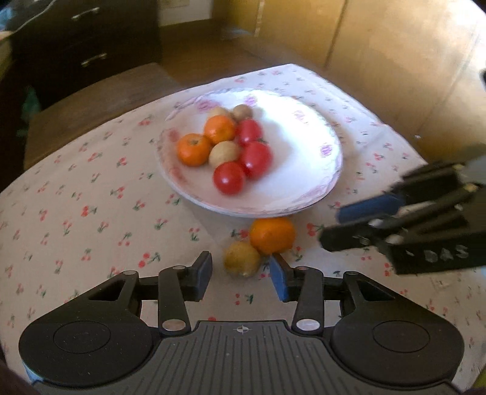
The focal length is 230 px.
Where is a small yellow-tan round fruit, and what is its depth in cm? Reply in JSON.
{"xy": [225, 151], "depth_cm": 20.0}
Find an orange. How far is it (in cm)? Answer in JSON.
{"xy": [270, 235], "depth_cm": 16.1}
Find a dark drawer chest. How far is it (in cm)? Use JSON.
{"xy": [80, 43], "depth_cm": 47.5}
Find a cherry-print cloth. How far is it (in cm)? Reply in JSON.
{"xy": [95, 211], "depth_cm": 18.7}
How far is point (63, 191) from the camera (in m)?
0.20
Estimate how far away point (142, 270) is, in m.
0.16
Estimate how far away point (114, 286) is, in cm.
7.8
